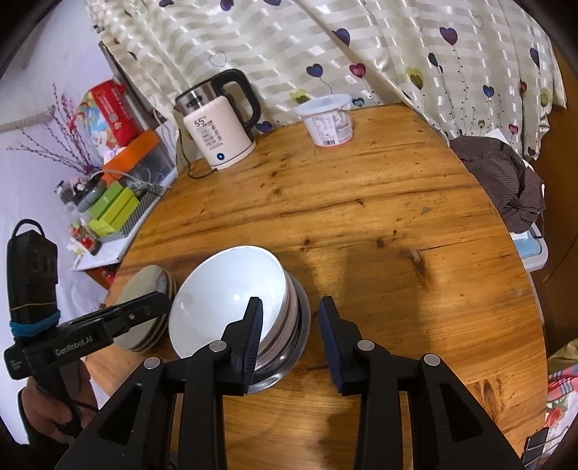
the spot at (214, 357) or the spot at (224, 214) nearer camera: The spot at (214, 357)
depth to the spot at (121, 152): 0.57 m
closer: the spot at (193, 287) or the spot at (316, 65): The spot at (193, 287)
